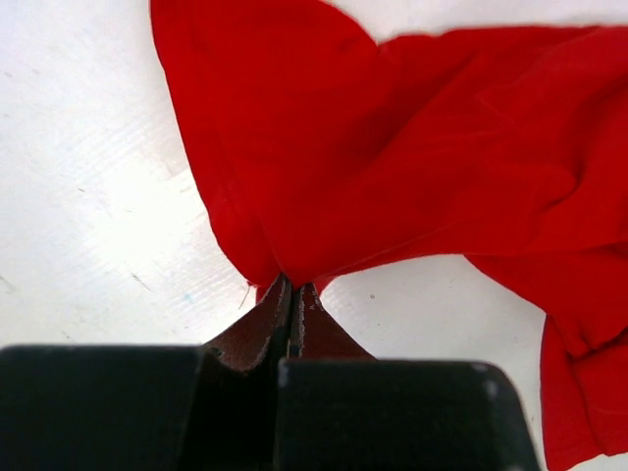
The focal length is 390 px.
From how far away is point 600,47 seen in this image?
212 mm

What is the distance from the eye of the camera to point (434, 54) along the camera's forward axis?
0.755ft

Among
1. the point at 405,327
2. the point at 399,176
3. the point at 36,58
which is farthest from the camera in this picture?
the point at 405,327

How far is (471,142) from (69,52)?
0.240 meters

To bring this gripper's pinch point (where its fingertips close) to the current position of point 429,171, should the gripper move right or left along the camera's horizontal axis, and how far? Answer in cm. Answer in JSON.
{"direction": "right", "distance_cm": 6.8}

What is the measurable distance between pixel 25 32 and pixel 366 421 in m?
0.291

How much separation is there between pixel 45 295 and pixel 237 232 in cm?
14.7

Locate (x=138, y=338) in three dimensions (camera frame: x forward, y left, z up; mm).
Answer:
(266, 121, -70)

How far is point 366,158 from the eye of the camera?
8.46 inches

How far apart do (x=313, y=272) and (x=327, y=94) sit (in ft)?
0.332

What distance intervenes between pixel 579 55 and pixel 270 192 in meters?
0.187

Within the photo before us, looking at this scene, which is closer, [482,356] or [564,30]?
[564,30]

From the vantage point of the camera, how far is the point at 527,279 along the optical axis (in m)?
0.258

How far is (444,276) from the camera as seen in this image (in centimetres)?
28.0

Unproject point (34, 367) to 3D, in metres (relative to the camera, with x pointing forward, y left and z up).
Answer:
(0.033, 0.024, -0.011)

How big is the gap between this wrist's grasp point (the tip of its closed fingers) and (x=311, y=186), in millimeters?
77

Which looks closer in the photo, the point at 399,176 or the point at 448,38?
the point at 399,176

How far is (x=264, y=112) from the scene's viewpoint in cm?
21.5

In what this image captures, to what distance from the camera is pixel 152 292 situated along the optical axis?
0.261 metres

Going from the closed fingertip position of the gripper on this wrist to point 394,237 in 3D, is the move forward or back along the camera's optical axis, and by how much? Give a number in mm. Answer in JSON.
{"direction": "forward", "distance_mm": 59}

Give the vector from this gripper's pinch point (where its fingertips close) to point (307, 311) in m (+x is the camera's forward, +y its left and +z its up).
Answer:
(-0.046, -0.005, -0.002)

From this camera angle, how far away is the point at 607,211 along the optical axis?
0.732 feet

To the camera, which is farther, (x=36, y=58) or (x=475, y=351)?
(x=475, y=351)

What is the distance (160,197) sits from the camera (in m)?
0.249

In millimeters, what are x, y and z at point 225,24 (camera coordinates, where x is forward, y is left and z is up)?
(209, 48, 117)

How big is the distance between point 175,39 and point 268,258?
5.24 inches

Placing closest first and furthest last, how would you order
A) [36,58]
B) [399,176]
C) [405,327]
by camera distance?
[399,176]
[36,58]
[405,327]
